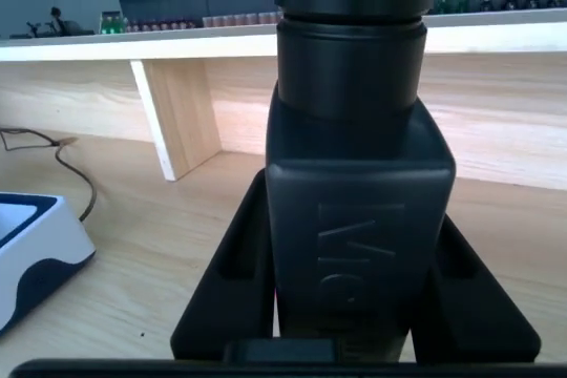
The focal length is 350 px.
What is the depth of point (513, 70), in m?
0.33
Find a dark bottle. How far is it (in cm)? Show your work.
Pixel: (359, 166)
Endpoints: (267, 180), (453, 180)
Apparent span = 453 - 267 = 186 px
True span: about 3.4 cm
Distance from the camera = focal length * true span / apparent span = 350 * 3.4 / 186 = 6.4 cm
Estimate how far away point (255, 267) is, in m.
0.08
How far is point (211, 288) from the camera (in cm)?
7.6
